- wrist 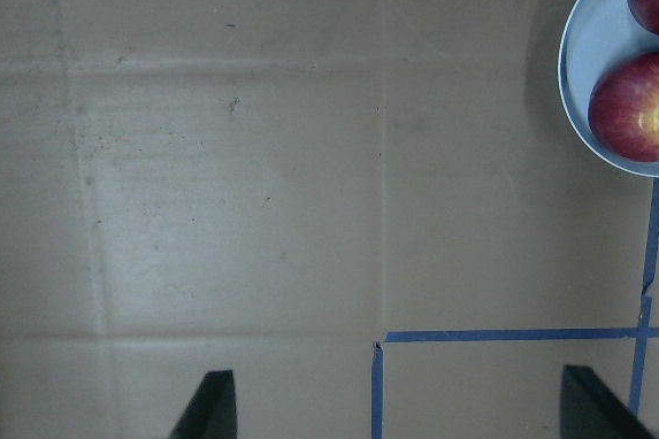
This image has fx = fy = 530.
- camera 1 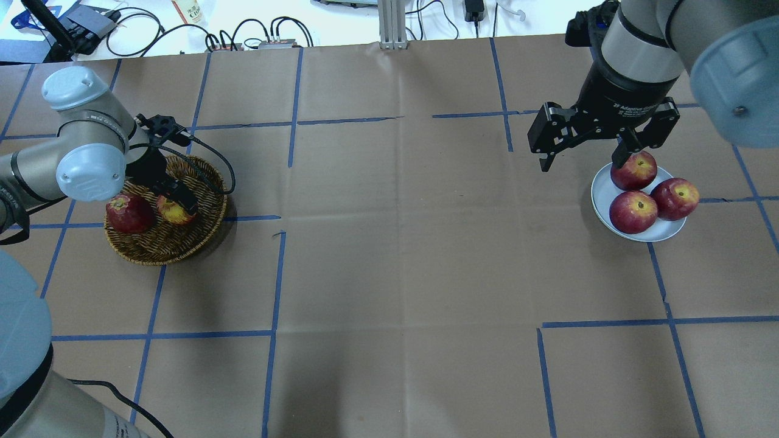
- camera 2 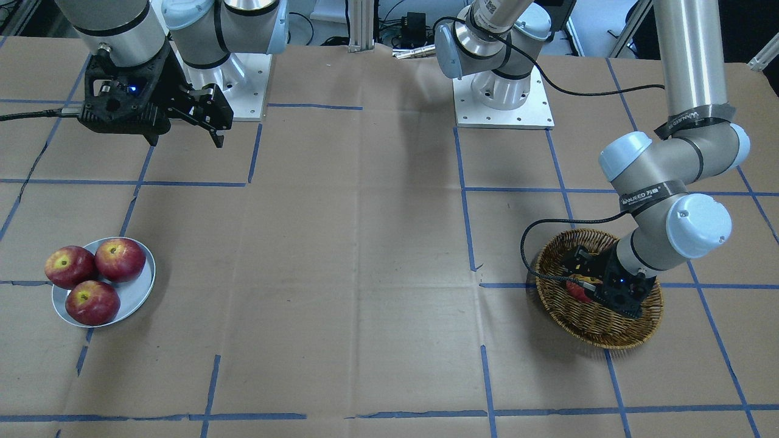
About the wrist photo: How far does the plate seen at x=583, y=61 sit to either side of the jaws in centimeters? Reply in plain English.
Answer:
To be in line with the plate seen at x=583, y=61, the fingertips should slide 17 cm to the right.
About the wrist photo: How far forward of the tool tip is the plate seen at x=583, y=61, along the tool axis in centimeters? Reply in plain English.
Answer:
Looking down the gripper's axis, the fingertips are behind the plate seen at x=583, y=61 by 27 cm.
